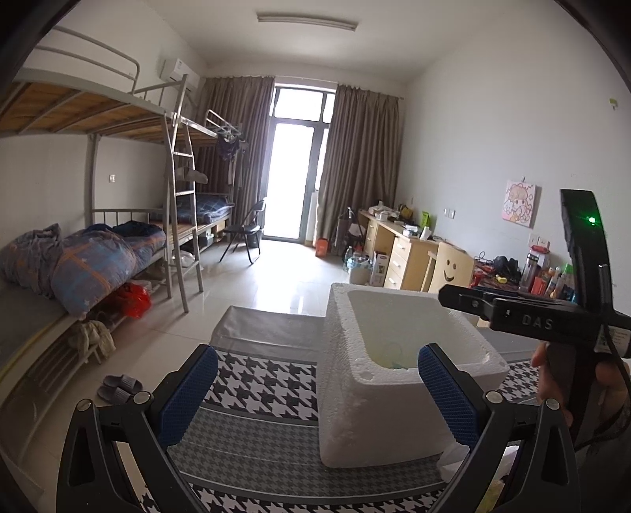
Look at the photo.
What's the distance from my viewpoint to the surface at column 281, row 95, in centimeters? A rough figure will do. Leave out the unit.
312
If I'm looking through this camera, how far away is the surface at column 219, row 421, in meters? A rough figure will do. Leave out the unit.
0.25
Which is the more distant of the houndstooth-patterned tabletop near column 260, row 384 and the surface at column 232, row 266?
surface at column 232, row 266
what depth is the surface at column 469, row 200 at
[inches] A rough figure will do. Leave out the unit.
71
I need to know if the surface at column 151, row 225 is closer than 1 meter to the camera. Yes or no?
no
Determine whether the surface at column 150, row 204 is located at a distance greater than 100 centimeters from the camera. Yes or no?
yes
